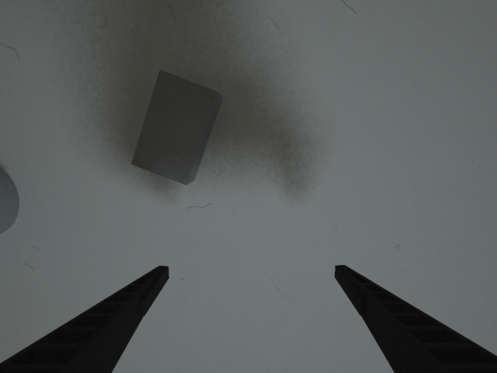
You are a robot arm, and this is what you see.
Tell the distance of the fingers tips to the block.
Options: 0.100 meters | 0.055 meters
0.100 meters
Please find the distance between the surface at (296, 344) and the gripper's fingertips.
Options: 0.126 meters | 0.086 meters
0.126 meters
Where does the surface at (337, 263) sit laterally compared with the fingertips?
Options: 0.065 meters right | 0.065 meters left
0.065 meters right
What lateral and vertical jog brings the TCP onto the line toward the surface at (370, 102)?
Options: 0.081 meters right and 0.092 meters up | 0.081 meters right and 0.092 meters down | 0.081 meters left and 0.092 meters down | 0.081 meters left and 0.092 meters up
0.081 meters right and 0.092 meters up
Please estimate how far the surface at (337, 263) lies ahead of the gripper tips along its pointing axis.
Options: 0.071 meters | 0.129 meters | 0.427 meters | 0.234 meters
0.071 meters
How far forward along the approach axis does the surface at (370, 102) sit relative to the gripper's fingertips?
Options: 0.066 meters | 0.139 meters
0.066 meters
